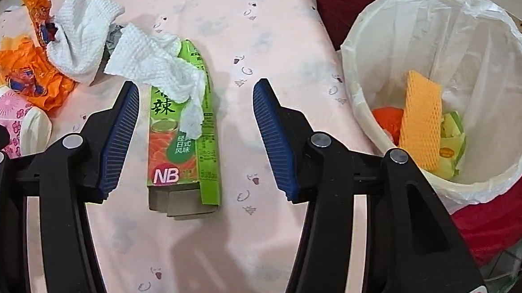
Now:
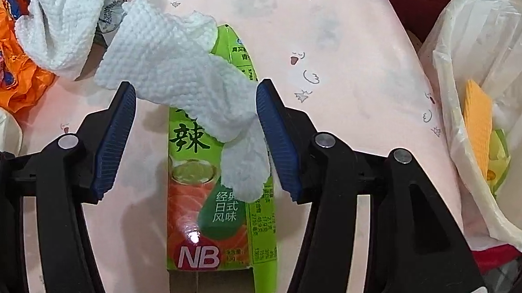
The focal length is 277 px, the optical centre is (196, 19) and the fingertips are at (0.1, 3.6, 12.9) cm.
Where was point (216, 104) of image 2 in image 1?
[174, 81]
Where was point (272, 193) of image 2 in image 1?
[212, 138]
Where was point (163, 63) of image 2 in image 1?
[144, 61]
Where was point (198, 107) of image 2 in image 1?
[164, 84]
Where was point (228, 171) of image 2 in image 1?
[184, 122]
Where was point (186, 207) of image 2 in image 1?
[159, 145]
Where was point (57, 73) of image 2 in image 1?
[78, 80]
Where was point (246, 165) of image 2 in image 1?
[192, 116]
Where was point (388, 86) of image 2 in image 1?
[304, 73]
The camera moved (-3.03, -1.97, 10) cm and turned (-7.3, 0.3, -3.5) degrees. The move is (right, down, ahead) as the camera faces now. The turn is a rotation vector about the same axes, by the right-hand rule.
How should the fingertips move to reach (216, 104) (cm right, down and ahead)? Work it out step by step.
Same point in image 1: (174, 81)
Lens distortion: small
Corrected for the turn = (174, 81) rotated by (7.3, -0.3, 3.5) degrees = (170, 43)
Shift in y = 43 - 104 = -61 px
Pixels from centre = 43 - 19 = 24 px
Depth = (focal length * move down - pixels from centre * move ahead) / shift = (277 * (-1.97) - 24 * 10) / (-61) = (-545.69 - 240) / (-61) = -785.69 / (-61) = 12.9 cm
Right of the camera: about 1.0 cm
Down from the camera: about 4.1 cm
From the fingertips = (right, down, depth) - fingertips = (1.0, 4.1, 12.9) - (0.1, 3.6, 12.9) = (0.9, 0.5, 0.0) cm
Between the fingers? yes
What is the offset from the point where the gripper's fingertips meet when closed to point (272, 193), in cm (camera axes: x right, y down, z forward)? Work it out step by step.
Same point in image 1: (212, 138)
Lens distortion: too large to triangulate
Estimated depth: about 11.5 cm
Right of the camera: about 3.8 cm
Down from the camera: about 8.8 cm
From the fingertips = (right, down, depth) - fingertips = (3.8, 8.8, 11.5) - (0.1, 3.6, 12.9) = (3.7, 5.2, -1.4) cm
Between the fingers? no
